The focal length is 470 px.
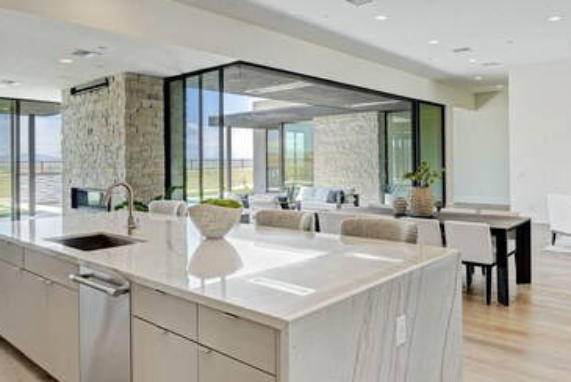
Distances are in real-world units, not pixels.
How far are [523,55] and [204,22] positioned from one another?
554 centimetres

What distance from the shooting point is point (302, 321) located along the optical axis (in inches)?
60.1

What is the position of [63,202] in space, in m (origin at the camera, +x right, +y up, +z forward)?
(-4.04, -0.18, 9.07)

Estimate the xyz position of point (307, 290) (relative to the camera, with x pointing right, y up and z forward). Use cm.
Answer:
(9, -36, 177)

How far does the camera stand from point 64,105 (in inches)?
344

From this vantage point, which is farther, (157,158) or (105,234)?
(157,158)

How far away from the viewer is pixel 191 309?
1.83 m

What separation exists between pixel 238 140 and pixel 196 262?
5.37 meters

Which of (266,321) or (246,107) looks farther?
(246,107)

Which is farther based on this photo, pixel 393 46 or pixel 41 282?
pixel 393 46

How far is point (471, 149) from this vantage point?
40.2ft

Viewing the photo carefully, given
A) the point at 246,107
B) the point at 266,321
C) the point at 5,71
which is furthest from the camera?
the point at 246,107

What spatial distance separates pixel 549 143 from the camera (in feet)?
26.9

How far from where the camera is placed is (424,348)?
215 cm

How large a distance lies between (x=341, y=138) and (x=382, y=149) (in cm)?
126

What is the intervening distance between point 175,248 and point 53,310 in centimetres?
80

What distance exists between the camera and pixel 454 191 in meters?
12.5

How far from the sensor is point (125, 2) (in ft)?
15.7

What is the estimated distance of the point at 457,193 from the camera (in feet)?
41.6

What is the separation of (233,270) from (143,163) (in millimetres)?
5523

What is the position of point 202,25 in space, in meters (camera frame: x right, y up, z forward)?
(-0.95, 1.93, 5.42)

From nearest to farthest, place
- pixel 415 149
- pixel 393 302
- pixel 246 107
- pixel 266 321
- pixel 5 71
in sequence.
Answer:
1. pixel 266 321
2. pixel 393 302
3. pixel 5 71
4. pixel 246 107
5. pixel 415 149

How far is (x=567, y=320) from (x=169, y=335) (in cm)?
330
